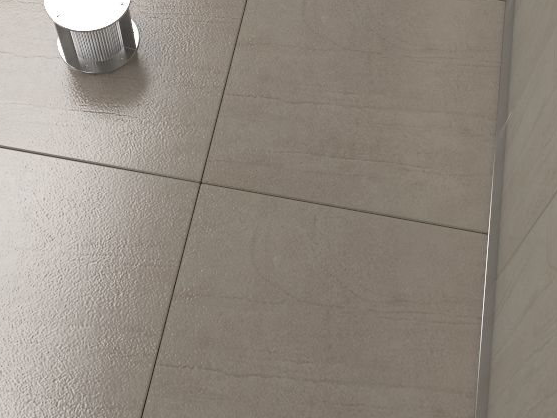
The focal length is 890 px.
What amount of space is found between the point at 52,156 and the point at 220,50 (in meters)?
0.36

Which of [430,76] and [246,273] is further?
[430,76]

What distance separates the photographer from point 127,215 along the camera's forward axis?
148 cm

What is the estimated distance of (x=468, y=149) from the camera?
155 centimetres

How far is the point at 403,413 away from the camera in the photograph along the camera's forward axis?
1354 mm

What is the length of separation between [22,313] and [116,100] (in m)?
0.41

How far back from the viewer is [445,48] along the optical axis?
1644 mm

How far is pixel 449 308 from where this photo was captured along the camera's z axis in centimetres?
143

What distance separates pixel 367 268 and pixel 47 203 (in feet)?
1.78

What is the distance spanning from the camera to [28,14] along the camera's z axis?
1646mm

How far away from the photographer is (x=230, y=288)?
1.43 metres

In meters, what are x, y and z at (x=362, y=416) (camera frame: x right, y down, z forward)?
(0.13, 0.31, 1.35)

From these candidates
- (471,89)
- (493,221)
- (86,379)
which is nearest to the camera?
(86,379)

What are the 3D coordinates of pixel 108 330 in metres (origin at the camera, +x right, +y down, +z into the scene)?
(-0.26, 0.19, 1.39)

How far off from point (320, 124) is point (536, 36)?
393 millimetres

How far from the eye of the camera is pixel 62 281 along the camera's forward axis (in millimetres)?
1425

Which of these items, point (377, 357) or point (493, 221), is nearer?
point (377, 357)

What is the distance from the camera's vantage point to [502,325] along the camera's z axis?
1350mm

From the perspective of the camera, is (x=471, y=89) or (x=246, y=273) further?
(x=471, y=89)

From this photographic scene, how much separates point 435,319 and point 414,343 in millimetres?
53

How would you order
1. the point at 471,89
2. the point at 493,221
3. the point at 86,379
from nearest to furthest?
the point at 86,379, the point at 493,221, the point at 471,89

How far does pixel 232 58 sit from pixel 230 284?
0.45 m

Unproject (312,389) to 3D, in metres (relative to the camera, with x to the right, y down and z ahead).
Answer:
(0.05, 0.27, 1.37)
